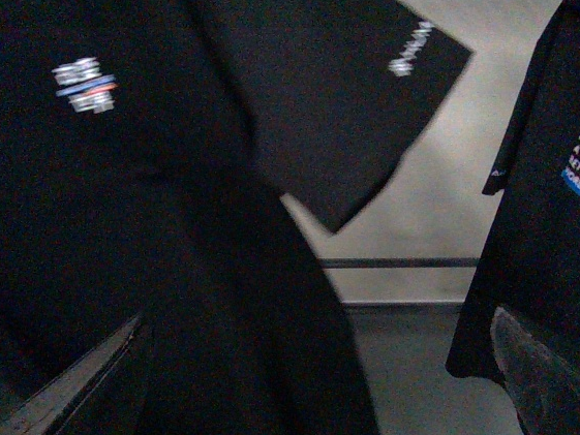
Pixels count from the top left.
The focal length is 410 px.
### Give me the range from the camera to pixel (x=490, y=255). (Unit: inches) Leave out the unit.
31.5

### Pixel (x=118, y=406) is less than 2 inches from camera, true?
No

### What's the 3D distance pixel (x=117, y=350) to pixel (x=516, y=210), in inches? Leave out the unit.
30.9

